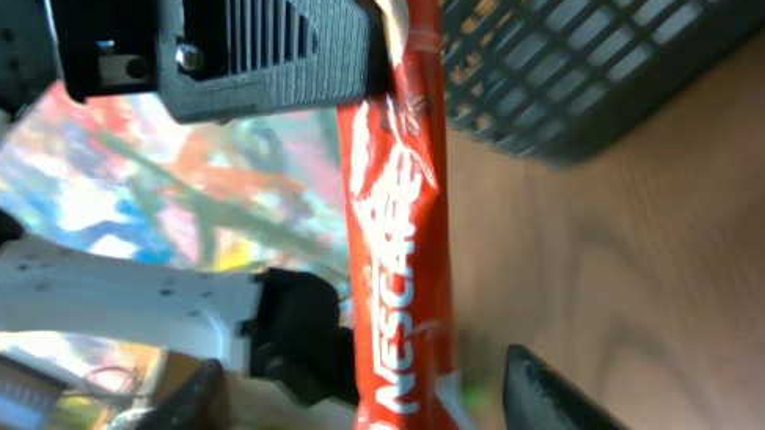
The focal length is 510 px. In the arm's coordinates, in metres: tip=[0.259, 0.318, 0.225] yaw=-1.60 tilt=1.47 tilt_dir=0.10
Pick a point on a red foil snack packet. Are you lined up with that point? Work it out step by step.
Red foil snack packet: pixel (406, 393)
Spot straight below the gripper: below the image
Offset right in the image ≈ 0.008 m
Offset up in the image ≈ -0.002 m
Image right, in the arm's axes = (cos(yaw), sin(yaw)) = (cos(-1.60), sin(-1.60)) = (-0.029, -1.000)
Image up, in the arm's axes = (-sin(yaw), cos(yaw)) = (1.000, -0.029)
Move = offset right × image right + offset up × image up = 0.008 × (-0.029, -1.000) + (-0.002) × (1.000, -0.029) = (-0.002, -0.008) m
Target = tip + move = (0.259, 0.318) + (-0.002, -0.008) = (0.257, 0.310) m
Length of the move = √((-0.002)² + (-0.008)²) = 0.008 m
Lined up (within 0.02 m)? 0.008 < 0.02, so yes
